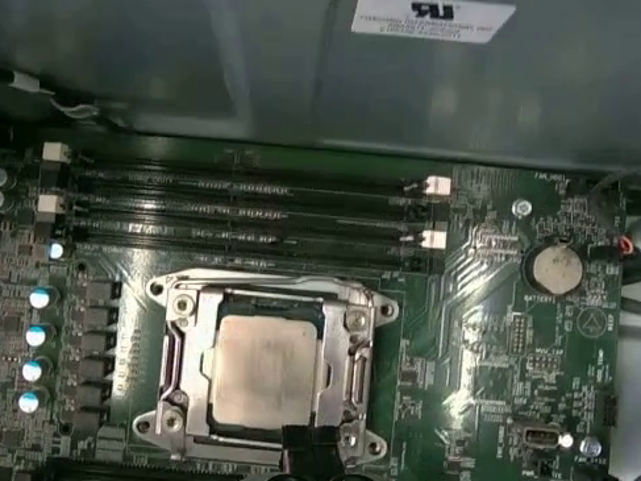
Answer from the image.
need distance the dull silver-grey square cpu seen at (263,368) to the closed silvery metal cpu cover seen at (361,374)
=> Around 1.5 inches
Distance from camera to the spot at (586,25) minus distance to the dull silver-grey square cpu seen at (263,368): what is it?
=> Around -3.8 inches
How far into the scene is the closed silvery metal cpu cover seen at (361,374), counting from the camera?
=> Around 8.1 inches
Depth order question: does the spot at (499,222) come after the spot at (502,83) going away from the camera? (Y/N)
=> Y
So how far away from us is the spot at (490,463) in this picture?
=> Around 8.5 inches
